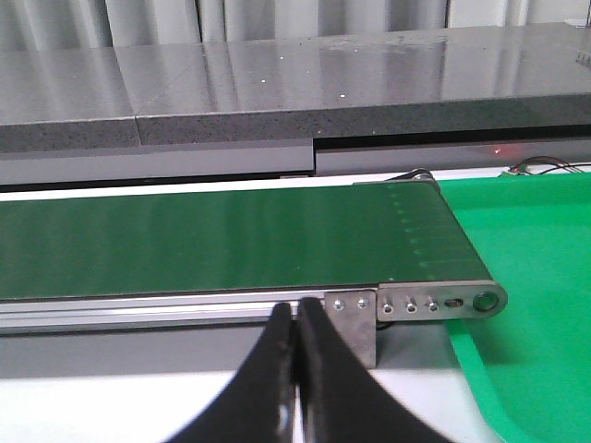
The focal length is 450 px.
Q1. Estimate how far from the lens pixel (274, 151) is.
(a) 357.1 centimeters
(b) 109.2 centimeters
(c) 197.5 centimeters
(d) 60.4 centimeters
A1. (d) 60.4 centimeters

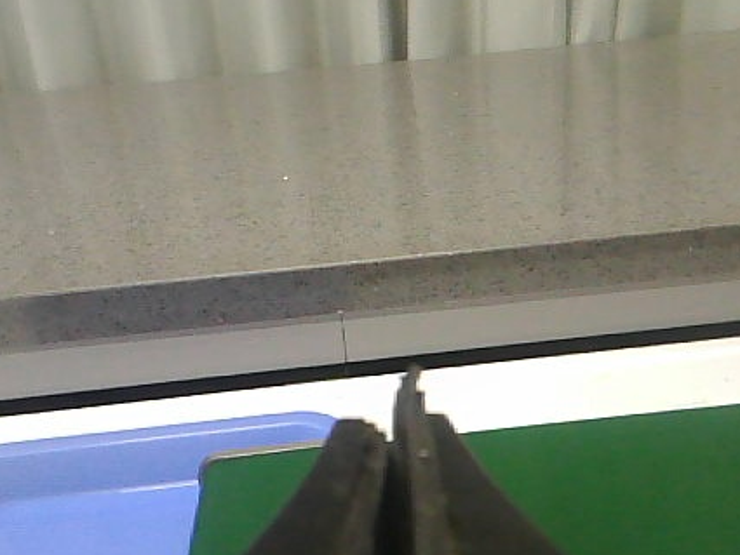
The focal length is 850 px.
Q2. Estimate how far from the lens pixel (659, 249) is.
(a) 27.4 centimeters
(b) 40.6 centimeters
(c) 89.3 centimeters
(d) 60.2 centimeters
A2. (d) 60.2 centimeters

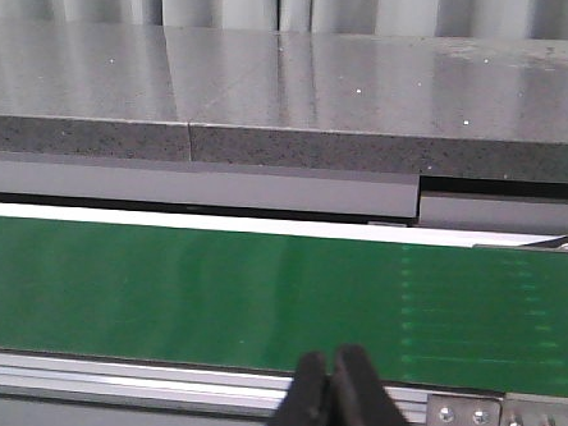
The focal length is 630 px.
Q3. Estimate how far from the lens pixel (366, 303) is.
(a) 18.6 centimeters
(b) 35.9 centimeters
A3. (b) 35.9 centimeters

